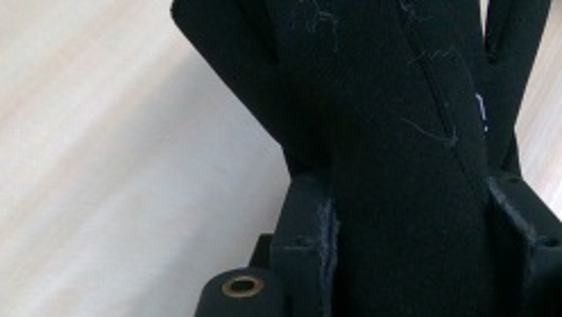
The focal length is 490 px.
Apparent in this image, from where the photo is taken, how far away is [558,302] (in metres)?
0.071

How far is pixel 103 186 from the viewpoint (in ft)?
0.627

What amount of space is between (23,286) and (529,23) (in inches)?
7.01

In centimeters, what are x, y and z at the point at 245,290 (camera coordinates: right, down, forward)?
(-0.5, 1.9, 7.3)

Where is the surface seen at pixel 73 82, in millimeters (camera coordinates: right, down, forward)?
(-79, -29, 208)

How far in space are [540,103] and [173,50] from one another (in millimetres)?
153

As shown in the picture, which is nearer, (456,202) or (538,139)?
(456,202)

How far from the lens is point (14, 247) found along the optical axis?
0.185m

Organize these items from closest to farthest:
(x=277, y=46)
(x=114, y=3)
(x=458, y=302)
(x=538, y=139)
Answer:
(x=458, y=302)
(x=277, y=46)
(x=538, y=139)
(x=114, y=3)

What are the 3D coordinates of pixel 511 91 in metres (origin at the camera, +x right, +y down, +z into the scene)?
(0.054, -0.016, 0.110)

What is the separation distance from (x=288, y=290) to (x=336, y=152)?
0.030m

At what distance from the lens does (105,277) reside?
0.589ft

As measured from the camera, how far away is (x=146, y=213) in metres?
0.187

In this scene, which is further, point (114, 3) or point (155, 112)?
point (114, 3)

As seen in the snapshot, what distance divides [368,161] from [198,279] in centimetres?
10.7

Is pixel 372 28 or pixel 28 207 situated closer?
pixel 372 28

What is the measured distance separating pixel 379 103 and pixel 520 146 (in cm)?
12.4

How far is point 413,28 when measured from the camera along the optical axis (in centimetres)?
9.1

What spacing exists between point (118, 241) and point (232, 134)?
0.056 metres

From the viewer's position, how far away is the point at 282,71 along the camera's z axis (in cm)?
9.9

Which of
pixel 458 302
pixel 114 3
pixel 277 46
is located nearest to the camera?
pixel 458 302

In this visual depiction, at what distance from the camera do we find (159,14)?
218mm

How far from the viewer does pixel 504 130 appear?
10.9 centimetres
